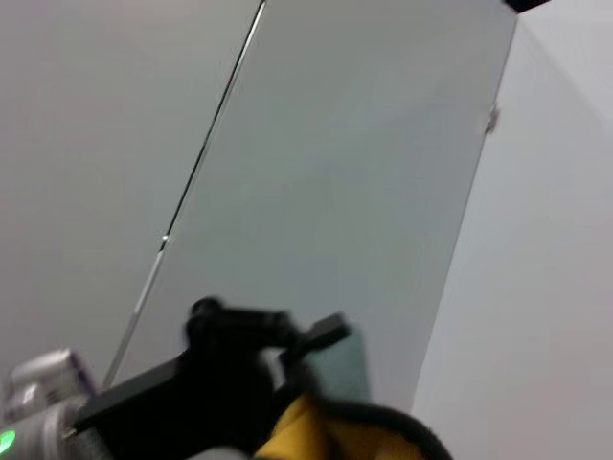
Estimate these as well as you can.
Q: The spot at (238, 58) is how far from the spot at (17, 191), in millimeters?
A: 311 millimeters
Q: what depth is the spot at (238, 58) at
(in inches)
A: 29.4 inches
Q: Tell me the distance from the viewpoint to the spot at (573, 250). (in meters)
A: 0.696 meters
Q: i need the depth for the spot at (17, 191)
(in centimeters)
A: 60.7 centimeters
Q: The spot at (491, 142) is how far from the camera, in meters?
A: 0.941 meters
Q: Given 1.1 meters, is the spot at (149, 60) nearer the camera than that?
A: Yes
